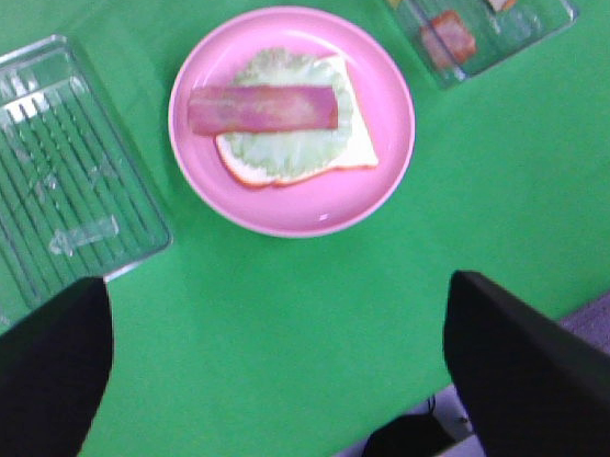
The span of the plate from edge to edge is 21.1 centimeters.
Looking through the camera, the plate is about 47.3 centimeters away.
